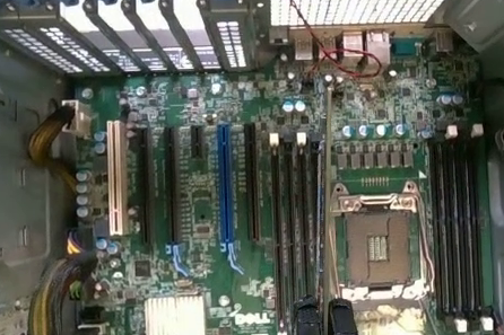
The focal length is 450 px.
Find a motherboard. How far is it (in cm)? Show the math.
Pixel: (241, 194)
Endpoints: (76, 208), (486, 200)
Size in the image = √((486 − 76)² + (208 − 200)²) = 410 px
Real size ≈ 31.7 cm
Depth = focal length × real size ÷ size in the image = 450 × 31.7 ÷ 410 = 34.8 cm
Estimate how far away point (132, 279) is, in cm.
34.1
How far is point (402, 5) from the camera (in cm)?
28.3
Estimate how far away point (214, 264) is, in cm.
34.3
